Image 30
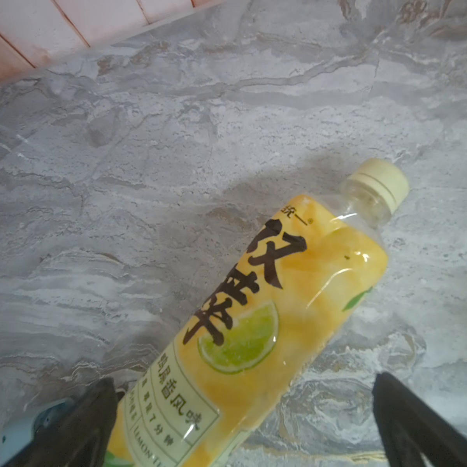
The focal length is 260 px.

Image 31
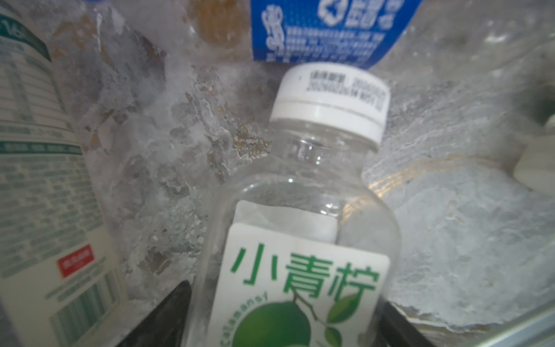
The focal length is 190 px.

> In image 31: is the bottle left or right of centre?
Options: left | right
left
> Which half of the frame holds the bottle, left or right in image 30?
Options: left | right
right
